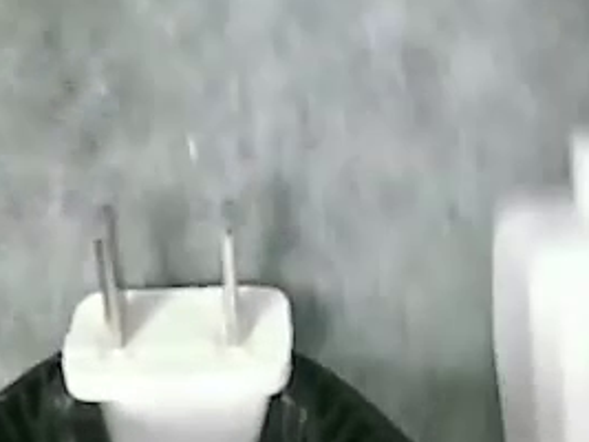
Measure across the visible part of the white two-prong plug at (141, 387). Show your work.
Real size ≈ 2.3 cm
Opposite edges: (63, 364), (264, 424)
Size in the image = √((264 - 63)² + (424 - 364)²) = 210 px
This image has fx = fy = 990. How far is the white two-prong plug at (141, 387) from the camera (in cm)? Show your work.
Depth = focal length × real size / size in the image = 990 × 2.3 / 210 = 10.8 cm
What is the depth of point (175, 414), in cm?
10.9
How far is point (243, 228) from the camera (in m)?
0.115
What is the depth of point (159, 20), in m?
0.104
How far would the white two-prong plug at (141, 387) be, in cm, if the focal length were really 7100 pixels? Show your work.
Depth = focal length × real size / size in the image = 7100 × 2.3 / 210 = 77.8 cm
